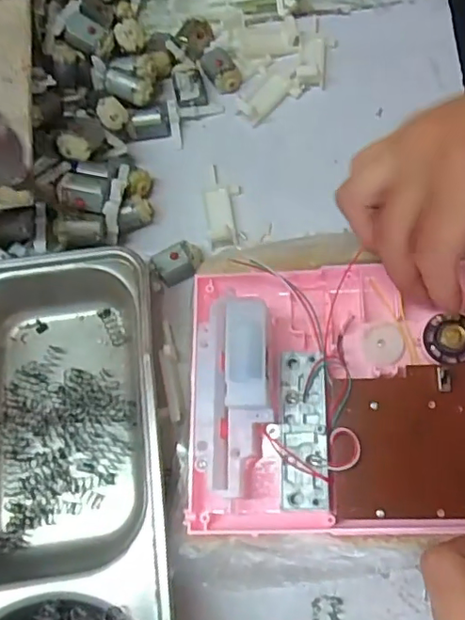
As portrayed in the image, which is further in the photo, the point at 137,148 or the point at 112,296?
the point at 137,148

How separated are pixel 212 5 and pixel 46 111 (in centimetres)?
15.1

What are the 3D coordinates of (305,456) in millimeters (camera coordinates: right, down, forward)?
(36, 72, 272)

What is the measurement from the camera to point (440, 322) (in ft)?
0.925

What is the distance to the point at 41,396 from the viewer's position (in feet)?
1.102

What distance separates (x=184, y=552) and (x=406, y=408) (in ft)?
0.418

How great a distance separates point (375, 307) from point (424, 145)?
0.092m

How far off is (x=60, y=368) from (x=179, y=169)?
5.80 inches

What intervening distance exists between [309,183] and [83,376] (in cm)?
18.3

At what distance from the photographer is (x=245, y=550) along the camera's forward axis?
0.881 feet

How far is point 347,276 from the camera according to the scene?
30.0cm

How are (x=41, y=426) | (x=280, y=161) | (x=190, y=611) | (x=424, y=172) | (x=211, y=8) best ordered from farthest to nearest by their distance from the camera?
(x=211, y=8), (x=280, y=161), (x=41, y=426), (x=190, y=611), (x=424, y=172)

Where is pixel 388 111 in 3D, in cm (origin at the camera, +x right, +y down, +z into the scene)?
(10.5, -13.3, 36.6)

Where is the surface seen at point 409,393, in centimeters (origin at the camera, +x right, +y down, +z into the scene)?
(9.0, 4.2, 27.4)

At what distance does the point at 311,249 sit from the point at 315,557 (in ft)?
0.511

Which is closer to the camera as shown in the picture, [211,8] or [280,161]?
[280,161]

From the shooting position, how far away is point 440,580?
0.224 meters

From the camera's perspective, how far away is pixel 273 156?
0.368 m

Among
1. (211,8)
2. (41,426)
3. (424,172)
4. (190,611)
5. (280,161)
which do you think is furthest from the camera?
(211,8)

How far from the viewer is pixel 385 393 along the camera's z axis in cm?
27.6

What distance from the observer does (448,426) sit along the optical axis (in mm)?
267

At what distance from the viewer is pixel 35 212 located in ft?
1.114

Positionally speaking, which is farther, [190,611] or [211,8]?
[211,8]
